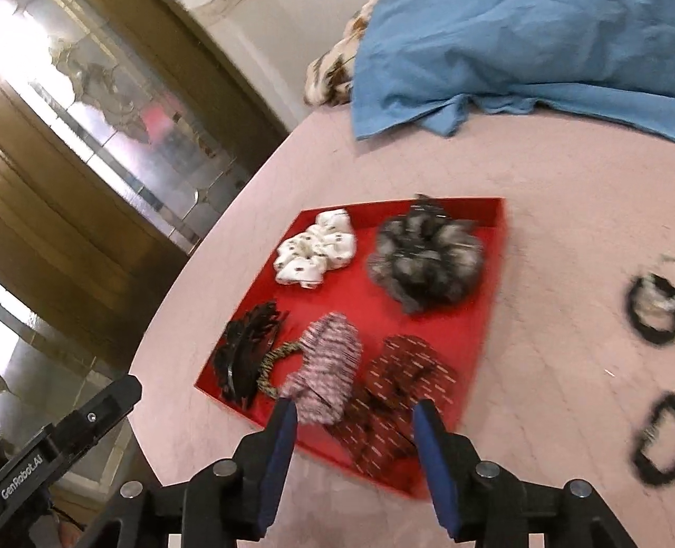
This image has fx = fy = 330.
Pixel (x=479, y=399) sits nineteen centimetres from the camera.
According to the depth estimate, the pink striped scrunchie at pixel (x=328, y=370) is nineteen centimetres from the camera.
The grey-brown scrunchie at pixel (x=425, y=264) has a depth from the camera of twenty-two centimetres.
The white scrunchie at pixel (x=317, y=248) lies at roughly thirty-three centimetres from the camera.
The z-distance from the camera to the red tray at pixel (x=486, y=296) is twenty centimetres.
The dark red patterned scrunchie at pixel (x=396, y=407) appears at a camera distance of eighteen centimetres.
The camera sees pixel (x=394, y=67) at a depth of forty-seven centimetres.
